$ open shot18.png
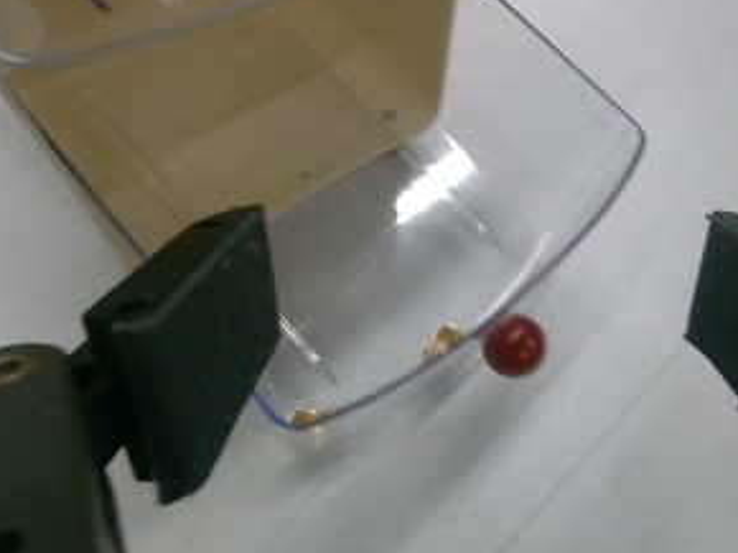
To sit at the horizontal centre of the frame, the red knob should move left.
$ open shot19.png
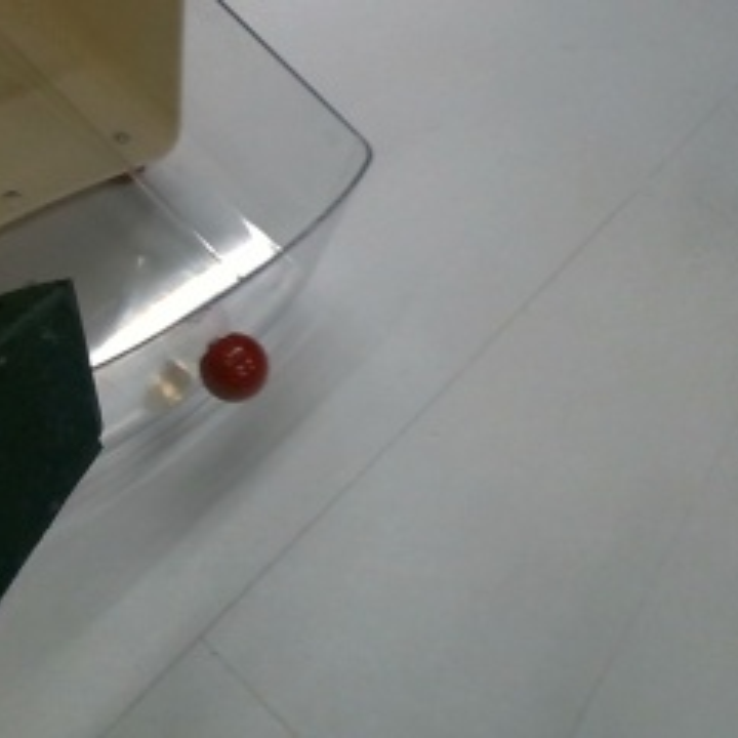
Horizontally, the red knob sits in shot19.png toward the left.
